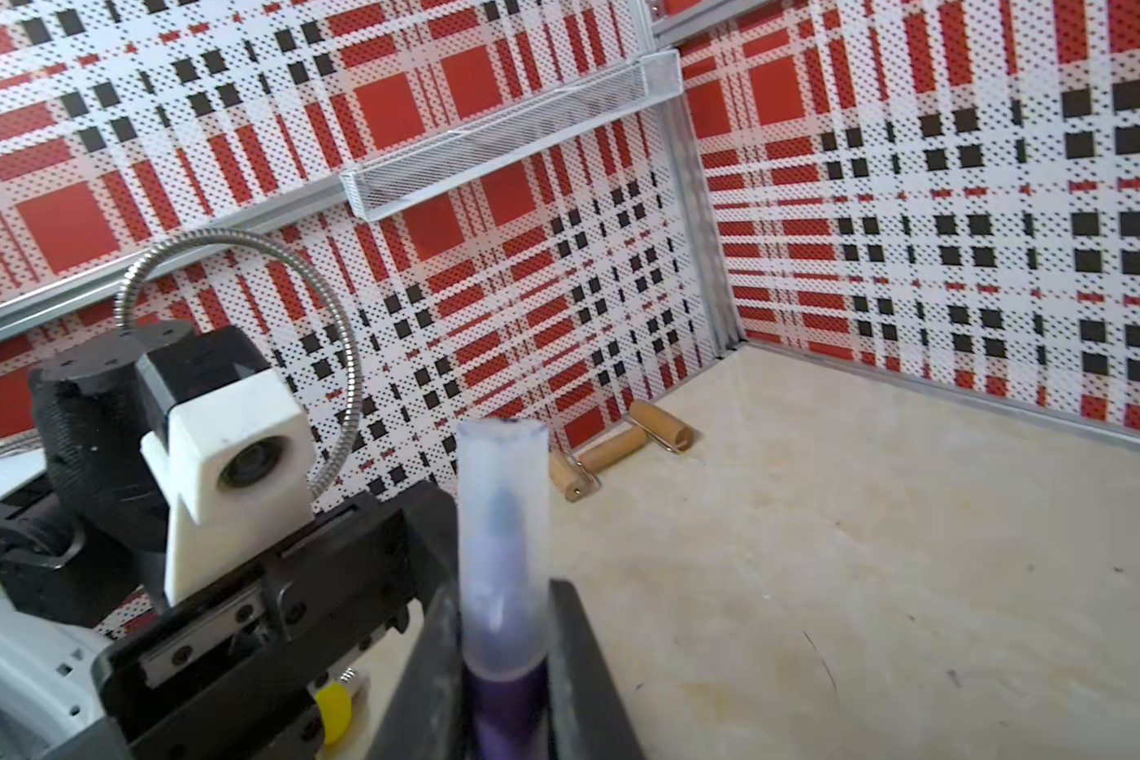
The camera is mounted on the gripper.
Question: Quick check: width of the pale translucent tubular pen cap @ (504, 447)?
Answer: Around 1.4 centimeters across.

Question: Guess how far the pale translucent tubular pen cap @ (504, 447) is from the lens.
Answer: 7.8 centimeters from the camera.

